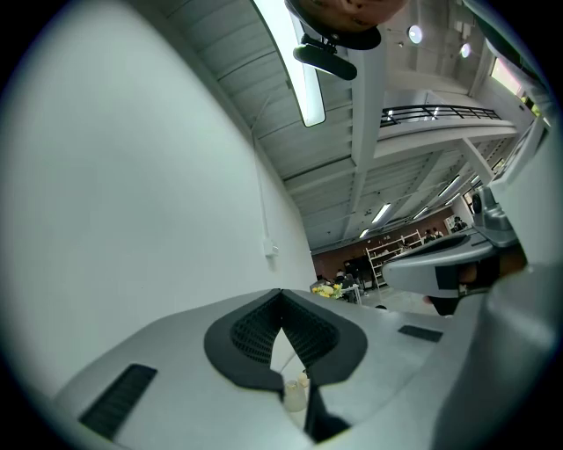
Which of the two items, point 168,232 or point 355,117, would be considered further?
point 355,117

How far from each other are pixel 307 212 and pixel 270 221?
239.8 cm

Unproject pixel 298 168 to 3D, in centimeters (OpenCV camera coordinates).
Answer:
(25.6, -82.3, 183.6)

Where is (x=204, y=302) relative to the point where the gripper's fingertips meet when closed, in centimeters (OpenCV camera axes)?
(-19.0, 13.4, 15.3)

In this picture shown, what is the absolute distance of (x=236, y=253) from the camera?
44.5cm

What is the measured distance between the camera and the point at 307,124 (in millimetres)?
919

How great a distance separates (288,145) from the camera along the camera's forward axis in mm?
1458

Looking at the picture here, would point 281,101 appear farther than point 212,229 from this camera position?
Yes

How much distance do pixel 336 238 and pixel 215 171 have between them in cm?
513.4

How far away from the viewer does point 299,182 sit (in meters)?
1.949

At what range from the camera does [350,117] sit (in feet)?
3.843

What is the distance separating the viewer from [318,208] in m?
3.114

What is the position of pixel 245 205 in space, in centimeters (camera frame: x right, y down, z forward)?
(-17.0, -9.3, 62.2)

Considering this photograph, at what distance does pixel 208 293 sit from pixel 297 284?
897 millimetres

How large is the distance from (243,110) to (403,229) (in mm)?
6228

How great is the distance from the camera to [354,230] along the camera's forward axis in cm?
467.2

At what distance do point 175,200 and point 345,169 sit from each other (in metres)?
2.055

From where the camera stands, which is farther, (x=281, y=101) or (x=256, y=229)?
(x=281, y=101)

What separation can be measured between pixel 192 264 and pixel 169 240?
0.251ft

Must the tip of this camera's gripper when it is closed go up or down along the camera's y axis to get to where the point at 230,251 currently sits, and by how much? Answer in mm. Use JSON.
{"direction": "down", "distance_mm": 37}

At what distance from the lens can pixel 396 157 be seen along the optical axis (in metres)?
1.518

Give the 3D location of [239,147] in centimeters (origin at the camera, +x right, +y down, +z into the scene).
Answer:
(-26.4, -49.5, 75.5)

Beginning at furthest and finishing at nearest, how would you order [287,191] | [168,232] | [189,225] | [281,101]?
[287,191] → [281,101] → [189,225] → [168,232]

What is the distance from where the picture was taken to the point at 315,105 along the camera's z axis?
0.771 metres

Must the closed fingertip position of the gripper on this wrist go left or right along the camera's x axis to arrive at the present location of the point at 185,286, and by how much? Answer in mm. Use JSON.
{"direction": "left", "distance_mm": 214}

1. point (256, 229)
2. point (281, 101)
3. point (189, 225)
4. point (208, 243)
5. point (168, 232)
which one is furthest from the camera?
point (281, 101)

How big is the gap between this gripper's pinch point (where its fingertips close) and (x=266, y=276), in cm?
53.5
